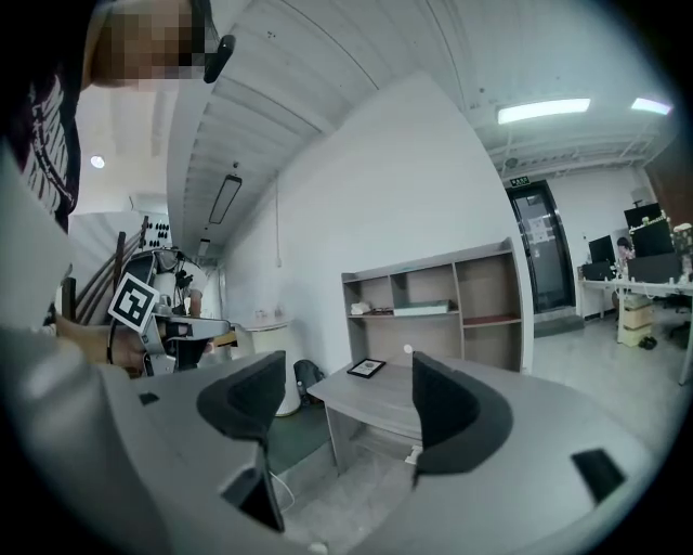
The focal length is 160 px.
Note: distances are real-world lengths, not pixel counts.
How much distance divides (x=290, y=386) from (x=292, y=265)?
3.495 feet

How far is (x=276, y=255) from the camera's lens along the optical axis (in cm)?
176.0

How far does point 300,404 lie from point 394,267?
1284 mm

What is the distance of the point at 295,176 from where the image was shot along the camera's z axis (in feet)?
5.198

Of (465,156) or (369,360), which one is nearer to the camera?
(465,156)

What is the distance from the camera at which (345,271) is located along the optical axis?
3.707 ft

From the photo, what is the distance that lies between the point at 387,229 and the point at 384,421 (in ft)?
3.057

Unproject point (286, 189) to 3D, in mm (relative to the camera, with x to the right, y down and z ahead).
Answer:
(-698, -1002, 1688)

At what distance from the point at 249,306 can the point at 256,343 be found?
5.177 feet

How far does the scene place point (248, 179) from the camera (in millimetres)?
1868

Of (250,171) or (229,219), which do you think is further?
(229,219)

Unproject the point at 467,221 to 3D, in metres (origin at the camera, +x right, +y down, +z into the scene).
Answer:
(0.580, -0.263, 0.663)

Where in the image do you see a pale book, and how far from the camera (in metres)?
(422, 309), 0.658 metres

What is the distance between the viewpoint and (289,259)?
5.195 ft

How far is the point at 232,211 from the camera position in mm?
2498

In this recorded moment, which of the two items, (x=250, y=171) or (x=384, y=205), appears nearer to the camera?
(x=384, y=205)

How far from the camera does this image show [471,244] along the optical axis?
0.655 metres

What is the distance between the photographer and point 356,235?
107.2cm
